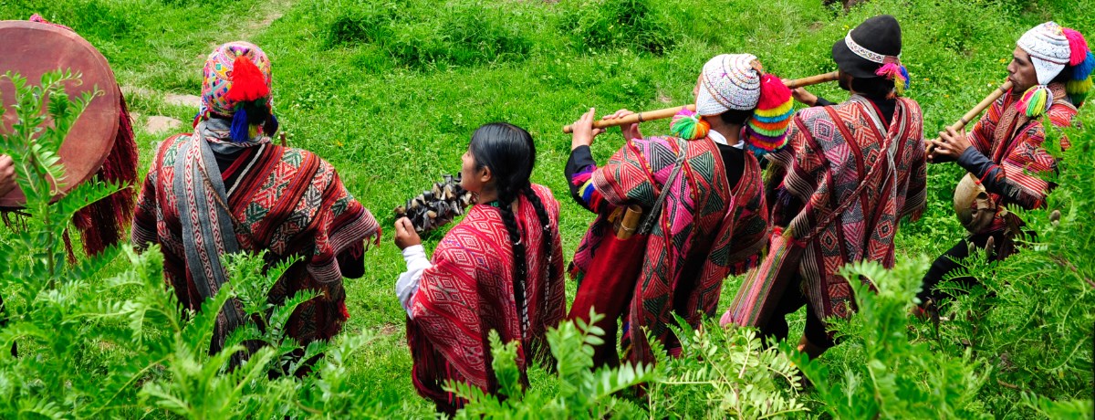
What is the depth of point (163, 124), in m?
6.629
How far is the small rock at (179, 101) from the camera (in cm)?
716.0
